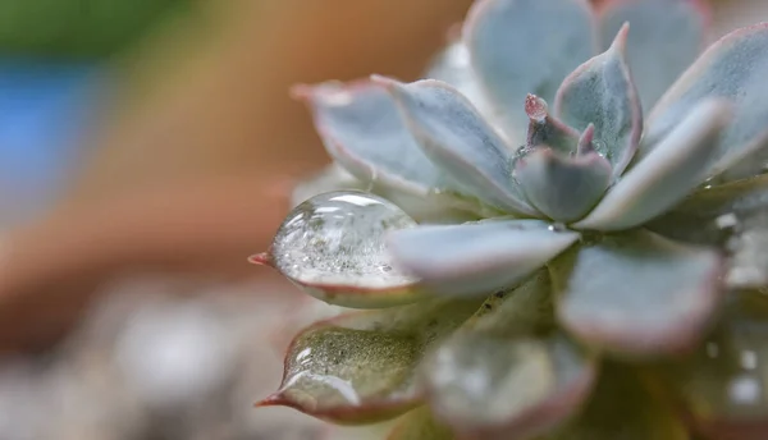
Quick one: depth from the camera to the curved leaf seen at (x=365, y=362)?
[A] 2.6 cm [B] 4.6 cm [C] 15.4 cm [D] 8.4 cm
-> [D] 8.4 cm
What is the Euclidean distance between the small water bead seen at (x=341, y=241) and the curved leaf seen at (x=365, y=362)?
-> 0.9 cm
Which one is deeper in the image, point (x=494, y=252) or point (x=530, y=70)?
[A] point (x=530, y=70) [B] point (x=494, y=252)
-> [A] point (x=530, y=70)
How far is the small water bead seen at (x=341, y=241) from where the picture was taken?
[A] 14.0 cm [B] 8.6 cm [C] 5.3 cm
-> [B] 8.6 cm
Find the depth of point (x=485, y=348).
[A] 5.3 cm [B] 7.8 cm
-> [B] 7.8 cm
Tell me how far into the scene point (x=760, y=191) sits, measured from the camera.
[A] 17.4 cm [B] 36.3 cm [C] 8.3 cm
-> [C] 8.3 cm
